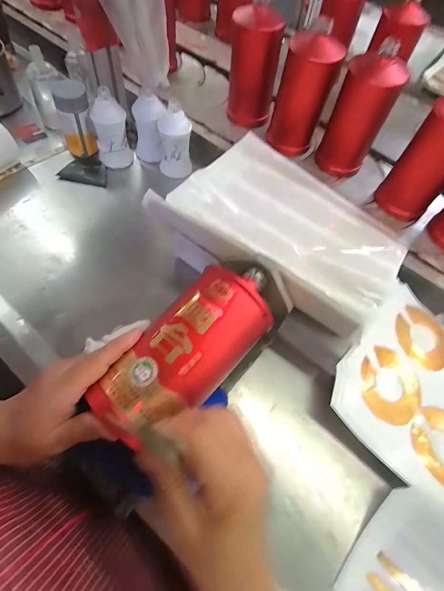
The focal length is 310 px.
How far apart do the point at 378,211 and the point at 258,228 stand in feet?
0.792

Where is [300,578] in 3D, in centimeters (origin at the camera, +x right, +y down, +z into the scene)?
(7.2, 26.0, 27.9)

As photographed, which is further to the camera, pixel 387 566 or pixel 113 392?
pixel 387 566

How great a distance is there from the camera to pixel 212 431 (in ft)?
0.648

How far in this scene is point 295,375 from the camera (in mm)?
396

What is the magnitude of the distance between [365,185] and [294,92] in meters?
0.207

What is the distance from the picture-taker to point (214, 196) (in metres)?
0.454

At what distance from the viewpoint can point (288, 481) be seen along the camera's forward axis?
12.57 inches

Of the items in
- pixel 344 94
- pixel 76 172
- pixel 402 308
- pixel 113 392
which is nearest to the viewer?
pixel 113 392

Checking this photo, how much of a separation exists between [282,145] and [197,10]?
68.2cm

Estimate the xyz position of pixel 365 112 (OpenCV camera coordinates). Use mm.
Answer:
(224, -287, 478)

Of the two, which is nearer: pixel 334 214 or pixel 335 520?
pixel 335 520

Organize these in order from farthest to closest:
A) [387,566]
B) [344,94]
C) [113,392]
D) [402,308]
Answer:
[344,94] → [402,308] → [387,566] → [113,392]

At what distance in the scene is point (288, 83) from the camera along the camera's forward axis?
508 mm

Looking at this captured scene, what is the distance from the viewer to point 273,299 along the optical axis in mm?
330

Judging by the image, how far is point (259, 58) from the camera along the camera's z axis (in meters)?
0.522

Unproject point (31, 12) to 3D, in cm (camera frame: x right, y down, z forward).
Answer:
(-47.8, -70.9, 76.5)

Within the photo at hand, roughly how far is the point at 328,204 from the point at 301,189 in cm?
4.8

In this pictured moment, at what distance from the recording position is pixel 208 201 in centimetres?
44.8

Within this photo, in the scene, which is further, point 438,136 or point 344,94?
point 344,94

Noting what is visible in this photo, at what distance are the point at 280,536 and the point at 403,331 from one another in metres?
0.287

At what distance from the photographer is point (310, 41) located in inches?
18.12

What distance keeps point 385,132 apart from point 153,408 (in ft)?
2.298
